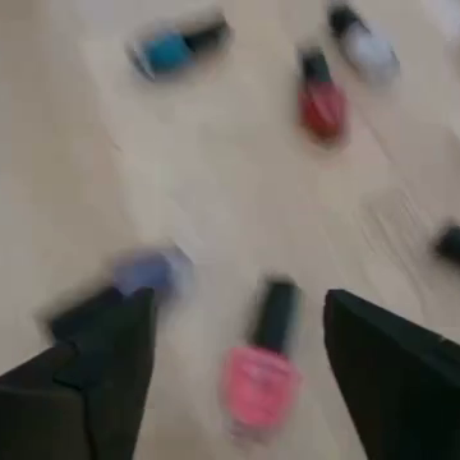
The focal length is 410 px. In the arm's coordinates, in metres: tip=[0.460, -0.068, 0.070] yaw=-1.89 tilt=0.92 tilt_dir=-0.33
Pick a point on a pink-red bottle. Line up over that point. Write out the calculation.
Pink-red bottle: at (258, 371)
Where the gripper would land: (223, 365)
Offset right in the image ~ 0.011 m
Offset up in the image ~ -0.005 m
Image right, in the arm's axes = (cos(yaw), sin(yaw)) = (cos(-1.89), sin(-1.89)) = (-0.314, -0.949)
Image up, in the arm's axes = (-sin(yaw), cos(yaw)) = (0.949, -0.314)
Move = offset right * image right + offset up * image up = 0.011 * (-0.314, -0.949) + (-0.005) * (0.949, -0.314) = (-0.008, -0.009) m
New position = tip + move = (0.460, -0.068) + (-0.008, -0.009) = (0.452, -0.077) m
Distance to move = sqrt((-0.008)**2 + (-0.009)**2) = 0.012 m
Lined up already (within 0.02 m)? 0.012 < 0.02, so yes
